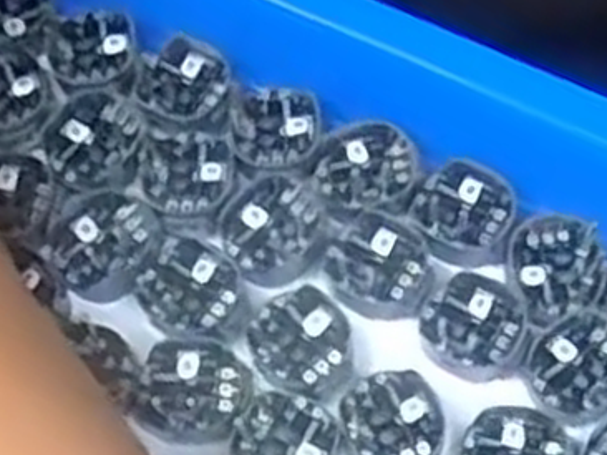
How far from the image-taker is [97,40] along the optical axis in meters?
0.345

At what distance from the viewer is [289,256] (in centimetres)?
31.5

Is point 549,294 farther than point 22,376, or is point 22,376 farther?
point 549,294

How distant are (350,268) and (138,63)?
0.086m

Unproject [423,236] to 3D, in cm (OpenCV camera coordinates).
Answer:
(3.2, 0.2, 31.5)

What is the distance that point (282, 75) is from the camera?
33.5 cm

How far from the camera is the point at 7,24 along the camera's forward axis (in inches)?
13.68

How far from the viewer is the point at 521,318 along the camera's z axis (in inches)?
11.93

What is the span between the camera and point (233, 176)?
32.5 cm

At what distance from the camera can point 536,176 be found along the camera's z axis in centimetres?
31.7

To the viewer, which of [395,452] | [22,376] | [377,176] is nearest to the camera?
[22,376]

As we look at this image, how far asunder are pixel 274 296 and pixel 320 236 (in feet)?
0.067

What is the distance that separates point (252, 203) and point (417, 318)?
0.178 ft

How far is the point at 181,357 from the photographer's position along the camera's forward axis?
30.6 centimetres

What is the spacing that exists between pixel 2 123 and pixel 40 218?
0.032 m

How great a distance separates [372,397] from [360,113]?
81mm

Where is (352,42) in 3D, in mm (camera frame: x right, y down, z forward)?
(14, -53, 337)

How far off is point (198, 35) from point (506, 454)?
0.481 ft

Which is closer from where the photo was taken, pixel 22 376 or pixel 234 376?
pixel 22 376

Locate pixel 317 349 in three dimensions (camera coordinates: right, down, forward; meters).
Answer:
(0.004, 0.031, 0.305)

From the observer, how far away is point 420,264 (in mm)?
312

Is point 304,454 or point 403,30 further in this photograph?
point 403,30

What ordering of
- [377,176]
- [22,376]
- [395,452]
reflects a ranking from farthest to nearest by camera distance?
[377,176] > [395,452] > [22,376]
